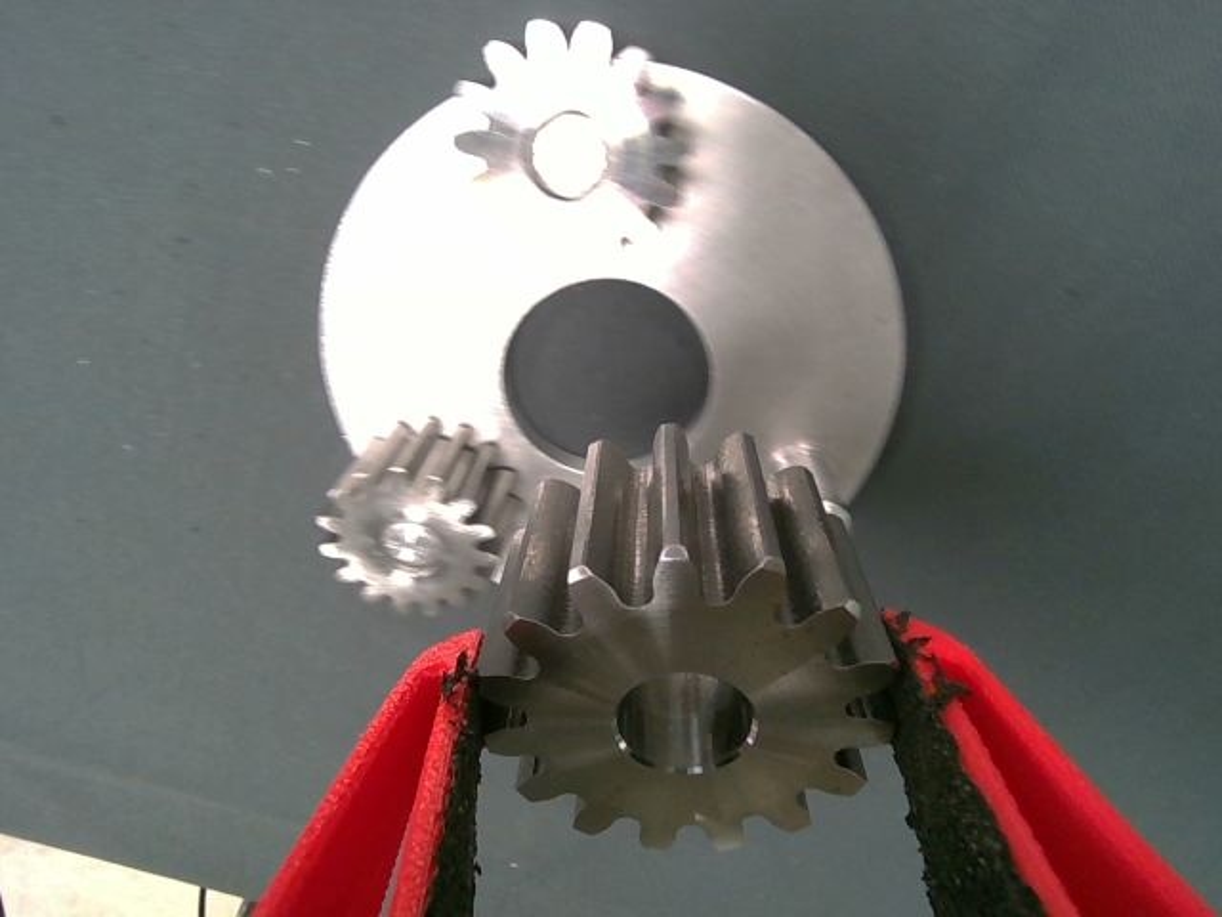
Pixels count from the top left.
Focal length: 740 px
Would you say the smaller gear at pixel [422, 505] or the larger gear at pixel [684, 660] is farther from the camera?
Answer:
The smaller gear
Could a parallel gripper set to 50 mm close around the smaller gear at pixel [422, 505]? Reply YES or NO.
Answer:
YES
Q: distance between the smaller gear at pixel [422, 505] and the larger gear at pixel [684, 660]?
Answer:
98 mm
